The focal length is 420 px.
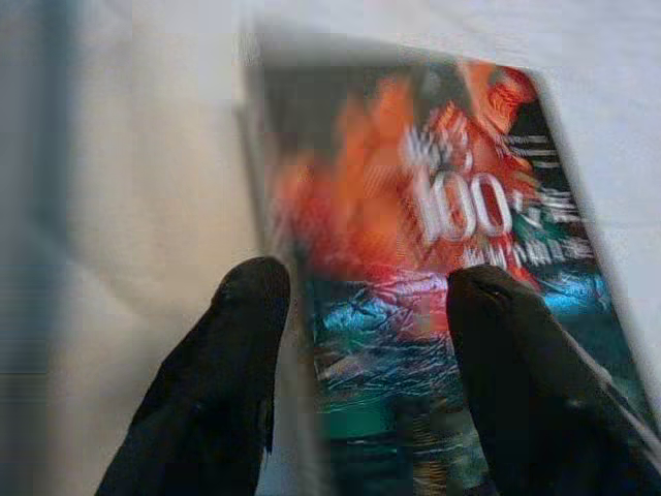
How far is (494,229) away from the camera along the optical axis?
150 millimetres

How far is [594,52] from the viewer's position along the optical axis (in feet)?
0.794

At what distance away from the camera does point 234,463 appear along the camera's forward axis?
0.067m

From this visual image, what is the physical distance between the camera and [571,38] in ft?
0.793

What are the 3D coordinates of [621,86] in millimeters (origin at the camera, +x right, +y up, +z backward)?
(162, 93, -236)

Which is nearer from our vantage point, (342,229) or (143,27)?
(342,229)

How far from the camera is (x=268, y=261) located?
9.7 cm

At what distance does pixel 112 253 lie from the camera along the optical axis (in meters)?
0.145

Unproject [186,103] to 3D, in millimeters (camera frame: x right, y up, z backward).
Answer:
(-60, 60, -171)

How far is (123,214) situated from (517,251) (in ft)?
0.465

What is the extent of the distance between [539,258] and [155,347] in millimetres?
137

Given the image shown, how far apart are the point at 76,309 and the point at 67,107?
8.0 cm

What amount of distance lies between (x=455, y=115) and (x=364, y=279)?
0.080m

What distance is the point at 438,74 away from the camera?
172 millimetres

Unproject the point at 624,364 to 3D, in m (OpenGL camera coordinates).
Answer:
(0.104, -0.040, -0.150)

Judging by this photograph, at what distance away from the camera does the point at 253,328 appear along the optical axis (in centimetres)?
7.2

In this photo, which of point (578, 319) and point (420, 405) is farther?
point (578, 319)

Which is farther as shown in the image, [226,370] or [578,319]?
[578,319]

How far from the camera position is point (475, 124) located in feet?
0.540

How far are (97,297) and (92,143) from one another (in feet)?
0.199

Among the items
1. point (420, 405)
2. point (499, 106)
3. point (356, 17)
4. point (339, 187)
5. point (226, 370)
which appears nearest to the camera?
point (226, 370)

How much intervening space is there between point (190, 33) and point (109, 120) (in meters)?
0.055

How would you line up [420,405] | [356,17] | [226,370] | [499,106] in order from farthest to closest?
1. [356,17]
2. [499,106]
3. [420,405]
4. [226,370]
